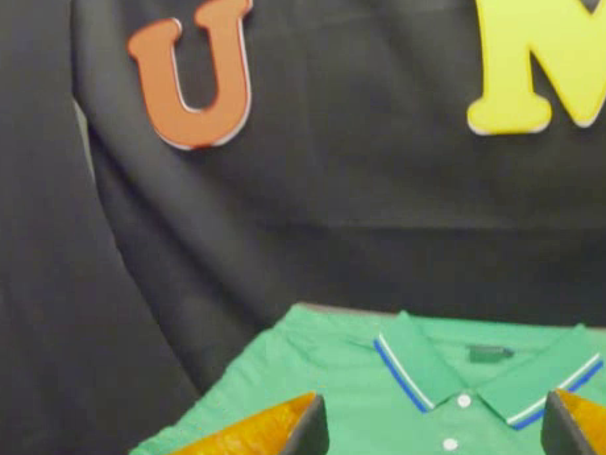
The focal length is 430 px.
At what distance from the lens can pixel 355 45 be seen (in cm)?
60.4

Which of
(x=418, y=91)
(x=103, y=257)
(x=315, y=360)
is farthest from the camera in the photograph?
(x=103, y=257)

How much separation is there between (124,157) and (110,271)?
0.271 metres

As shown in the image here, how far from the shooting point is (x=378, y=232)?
745 mm

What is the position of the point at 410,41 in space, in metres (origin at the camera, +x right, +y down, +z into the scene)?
(0.135, -0.310, 0.559)

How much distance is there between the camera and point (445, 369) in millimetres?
305

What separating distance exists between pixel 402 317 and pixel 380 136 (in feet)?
1.247

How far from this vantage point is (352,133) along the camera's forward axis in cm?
67.6

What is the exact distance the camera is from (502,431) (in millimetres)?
234

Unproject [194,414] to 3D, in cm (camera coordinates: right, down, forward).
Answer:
(-10.4, 17.3, 32.8)

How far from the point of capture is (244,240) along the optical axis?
35.09 inches

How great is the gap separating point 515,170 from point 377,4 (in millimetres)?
359

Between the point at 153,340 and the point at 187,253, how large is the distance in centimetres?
24.9

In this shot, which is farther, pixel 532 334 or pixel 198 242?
pixel 198 242

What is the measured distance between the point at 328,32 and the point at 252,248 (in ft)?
1.636

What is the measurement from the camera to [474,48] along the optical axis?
1.694ft

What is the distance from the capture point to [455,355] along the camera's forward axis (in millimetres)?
319

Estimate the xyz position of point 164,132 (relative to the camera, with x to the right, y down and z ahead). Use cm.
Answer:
(-29.4, -21.5, 83.5)

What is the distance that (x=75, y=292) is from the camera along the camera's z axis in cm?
82.7

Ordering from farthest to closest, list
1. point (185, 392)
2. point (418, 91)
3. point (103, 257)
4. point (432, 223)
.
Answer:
point (185, 392)
point (103, 257)
point (432, 223)
point (418, 91)

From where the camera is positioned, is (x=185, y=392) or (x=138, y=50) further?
(x=185, y=392)

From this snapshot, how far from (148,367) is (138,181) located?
1.557 feet

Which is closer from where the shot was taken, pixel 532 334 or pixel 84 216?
pixel 532 334
